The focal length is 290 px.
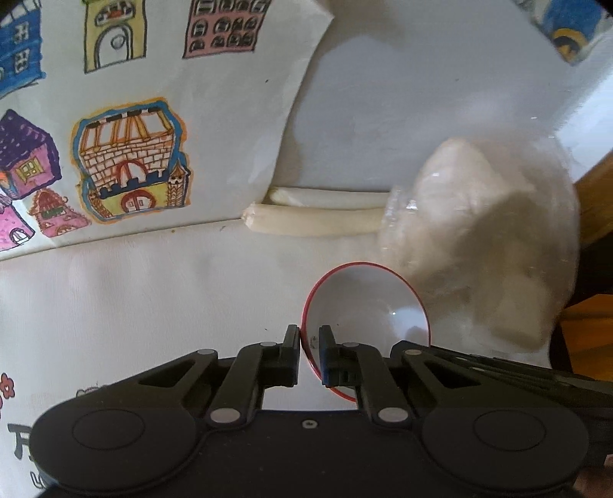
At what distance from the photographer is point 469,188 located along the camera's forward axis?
14.6 centimetres

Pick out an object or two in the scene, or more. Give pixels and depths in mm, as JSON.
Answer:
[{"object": "bowl", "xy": [367, 307], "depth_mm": 182}]

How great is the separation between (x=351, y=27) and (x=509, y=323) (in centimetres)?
24.9

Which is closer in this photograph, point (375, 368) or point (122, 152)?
point (375, 368)

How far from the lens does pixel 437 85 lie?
0.159m

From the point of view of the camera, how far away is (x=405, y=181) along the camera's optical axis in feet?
0.838

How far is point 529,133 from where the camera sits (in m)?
0.171

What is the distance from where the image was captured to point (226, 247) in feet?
0.732

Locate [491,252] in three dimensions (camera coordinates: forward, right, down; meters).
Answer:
(0.178, 0.132, -0.007)

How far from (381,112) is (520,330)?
21.2cm

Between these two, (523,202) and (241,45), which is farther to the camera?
(523,202)

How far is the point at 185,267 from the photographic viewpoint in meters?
0.207

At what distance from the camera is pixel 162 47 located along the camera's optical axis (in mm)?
92

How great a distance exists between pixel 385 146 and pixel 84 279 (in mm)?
266

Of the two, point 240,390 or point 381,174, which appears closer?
point 240,390

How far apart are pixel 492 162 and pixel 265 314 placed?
0.625 feet

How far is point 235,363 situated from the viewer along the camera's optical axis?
0.090 meters

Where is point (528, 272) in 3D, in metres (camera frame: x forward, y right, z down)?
(0.182, 0.178, 0.009)
